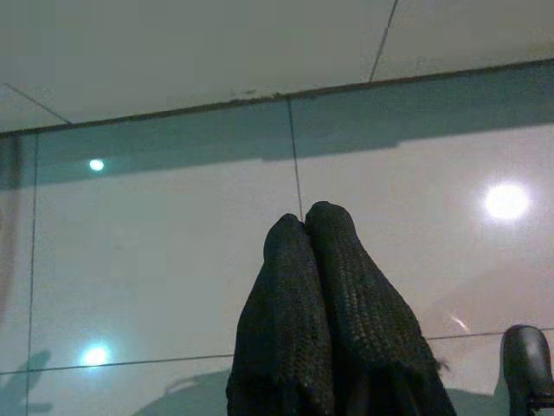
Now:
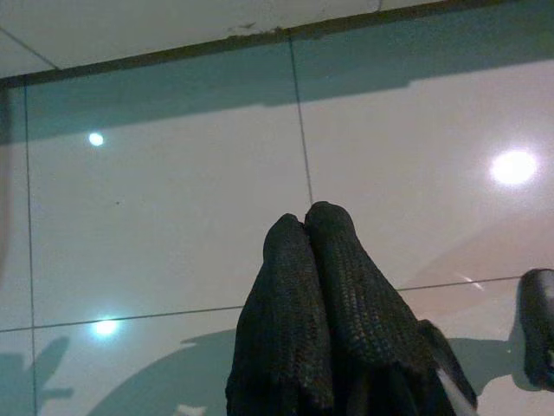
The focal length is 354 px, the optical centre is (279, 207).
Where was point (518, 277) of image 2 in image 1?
[502, 333]
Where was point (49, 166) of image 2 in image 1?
[55, 211]
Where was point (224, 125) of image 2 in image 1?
[224, 178]
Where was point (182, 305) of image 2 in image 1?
[177, 352]
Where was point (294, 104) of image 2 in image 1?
[291, 159]
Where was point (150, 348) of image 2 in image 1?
[144, 395]
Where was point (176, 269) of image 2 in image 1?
[173, 316]
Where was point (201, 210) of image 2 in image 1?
[199, 258]
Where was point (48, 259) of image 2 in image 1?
[49, 302]
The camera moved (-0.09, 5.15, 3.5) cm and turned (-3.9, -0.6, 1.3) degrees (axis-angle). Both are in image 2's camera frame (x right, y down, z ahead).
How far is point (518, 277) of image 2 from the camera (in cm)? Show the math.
Same point in image 1: (502, 333)
Lens distortion: small
With the camera's turn undone = (502, 333) rotated by (3.9, 0.6, -1.3) degrees = (505, 302)
Parallax in y = 302 - 277 = 25 px
Pixels from centre = 302 - 207 = 95 px
Depth = (focal length * move down - pixels from centre * move ahead) / parallax = (354 * 5.15 - 95 * 3.5) / 25 = (1823.1 - 332.5) / 25 = 1490.6 / 25 = 59.6 cm
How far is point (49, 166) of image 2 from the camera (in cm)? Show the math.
Same point in image 1: (55, 211)
Lens distortion: small
With the camera's turn undone = (55, 211) rotated by (3.9, 0.6, -1.3) degrees = (60, 192)
Parallax in y = 192 - 166 = 26 px
Pixels from centre = 192 - 207 = -15 px
Depth = (focal length * move down - pixels from centre * move ahead) / parallax = (354 * 5.15 - (-15) * 3.5) / 26 = (1823.1 - (-52.5)) / 26 = 1875.6 / 26 = 72.1 cm
